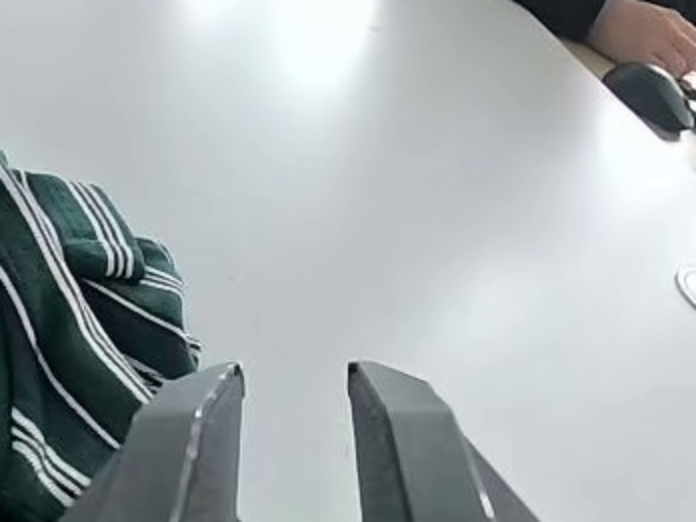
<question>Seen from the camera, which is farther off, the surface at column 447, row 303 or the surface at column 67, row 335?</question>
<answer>surface at column 447, row 303</answer>
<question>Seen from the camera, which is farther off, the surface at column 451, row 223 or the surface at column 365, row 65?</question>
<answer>surface at column 365, row 65</answer>
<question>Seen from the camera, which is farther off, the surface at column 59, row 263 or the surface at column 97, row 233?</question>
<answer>surface at column 97, row 233</answer>
